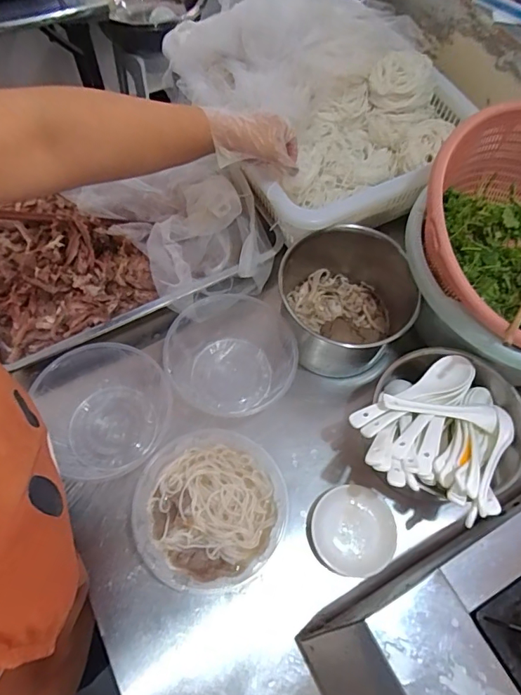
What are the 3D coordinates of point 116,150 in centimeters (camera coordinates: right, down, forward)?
(-13.0, -17.8, 41.1)

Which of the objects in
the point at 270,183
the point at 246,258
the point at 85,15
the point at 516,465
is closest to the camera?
the point at 516,465

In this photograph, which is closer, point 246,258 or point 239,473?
point 239,473

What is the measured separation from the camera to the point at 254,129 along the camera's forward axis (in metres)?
0.514

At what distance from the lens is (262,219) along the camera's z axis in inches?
27.17

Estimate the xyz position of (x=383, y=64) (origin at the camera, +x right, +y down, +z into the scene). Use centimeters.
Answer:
(18.4, -42.5, 68.3)

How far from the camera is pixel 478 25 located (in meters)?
0.692

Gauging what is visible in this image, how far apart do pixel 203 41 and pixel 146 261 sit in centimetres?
35.8

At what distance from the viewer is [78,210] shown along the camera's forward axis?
0.668 meters

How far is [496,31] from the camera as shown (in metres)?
0.666

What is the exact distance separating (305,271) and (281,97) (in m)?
0.261

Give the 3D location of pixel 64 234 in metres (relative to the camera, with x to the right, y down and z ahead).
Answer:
(-0.283, -0.162, 0.657)

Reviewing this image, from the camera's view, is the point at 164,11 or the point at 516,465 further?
the point at 164,11

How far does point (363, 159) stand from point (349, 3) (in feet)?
0.965

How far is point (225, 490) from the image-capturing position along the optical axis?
0.503m

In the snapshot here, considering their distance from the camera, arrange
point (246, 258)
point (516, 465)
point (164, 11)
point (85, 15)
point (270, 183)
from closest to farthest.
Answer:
point (516, 465), point (270, 183), point (246, 258), point (85, 15), point (164, 11)

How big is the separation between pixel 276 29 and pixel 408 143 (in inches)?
9.91

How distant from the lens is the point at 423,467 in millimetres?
465

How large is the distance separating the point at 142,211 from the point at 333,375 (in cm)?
36.9

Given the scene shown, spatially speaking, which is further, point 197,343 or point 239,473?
point 197,343

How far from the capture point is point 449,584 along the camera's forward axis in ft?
1.344

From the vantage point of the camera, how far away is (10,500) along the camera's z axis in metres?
0.272

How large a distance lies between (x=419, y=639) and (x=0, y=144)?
1.708ft
